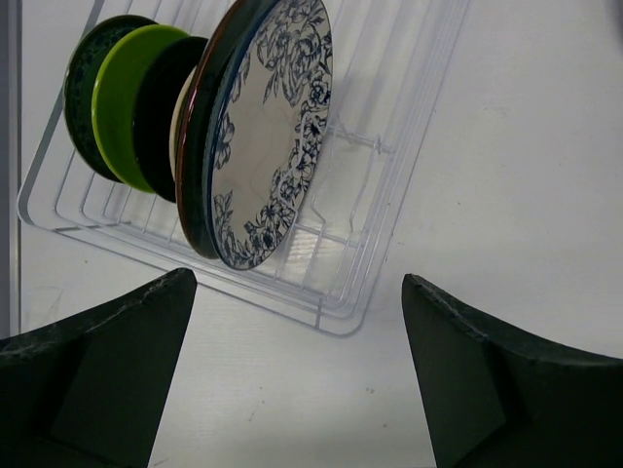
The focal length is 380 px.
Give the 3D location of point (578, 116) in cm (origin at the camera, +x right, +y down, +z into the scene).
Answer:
(29.4, -13.3, 41.6)

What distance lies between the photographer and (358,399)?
0.41 meters

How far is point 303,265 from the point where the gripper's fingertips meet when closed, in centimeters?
26.7

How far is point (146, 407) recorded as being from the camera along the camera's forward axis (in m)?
0.11

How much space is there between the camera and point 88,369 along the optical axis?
81mm

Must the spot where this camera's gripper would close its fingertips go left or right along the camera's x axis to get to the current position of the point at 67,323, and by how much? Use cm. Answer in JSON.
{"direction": "left", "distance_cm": 5.3}

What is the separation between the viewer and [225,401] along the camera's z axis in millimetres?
411

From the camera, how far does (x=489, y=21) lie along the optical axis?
1.393 ft

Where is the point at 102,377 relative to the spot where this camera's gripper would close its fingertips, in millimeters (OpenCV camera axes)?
(-42, 16, -62)

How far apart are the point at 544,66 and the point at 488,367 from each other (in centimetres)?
46.4

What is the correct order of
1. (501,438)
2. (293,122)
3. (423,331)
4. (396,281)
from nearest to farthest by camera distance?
(501,438), (423,331), (293,122), (396,281)

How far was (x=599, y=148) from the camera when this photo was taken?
0.41 metres

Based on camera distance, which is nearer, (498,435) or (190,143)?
(498,435)

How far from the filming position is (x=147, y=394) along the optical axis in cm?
11.0

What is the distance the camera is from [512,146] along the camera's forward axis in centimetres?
41.6

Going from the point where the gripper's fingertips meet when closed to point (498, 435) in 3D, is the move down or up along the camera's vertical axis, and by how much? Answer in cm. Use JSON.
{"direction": "down", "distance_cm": 2.1}

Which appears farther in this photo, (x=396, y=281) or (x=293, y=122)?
(x=396, y=281)

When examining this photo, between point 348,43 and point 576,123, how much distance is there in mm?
266

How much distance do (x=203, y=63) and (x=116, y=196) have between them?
0.907 ft

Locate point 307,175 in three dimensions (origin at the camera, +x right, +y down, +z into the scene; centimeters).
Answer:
(-0.5, -6.5, 40.2)

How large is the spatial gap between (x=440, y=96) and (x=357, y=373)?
317 millimetres

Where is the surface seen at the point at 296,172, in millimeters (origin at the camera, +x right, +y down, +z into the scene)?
(-15, -66, 384)

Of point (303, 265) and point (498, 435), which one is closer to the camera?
point (498, 435)

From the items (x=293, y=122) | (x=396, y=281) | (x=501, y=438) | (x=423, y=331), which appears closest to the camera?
(x=501, y=438)

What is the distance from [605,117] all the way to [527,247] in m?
0.17

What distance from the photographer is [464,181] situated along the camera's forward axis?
41.6 cm

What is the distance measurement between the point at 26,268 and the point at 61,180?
0.11 meters
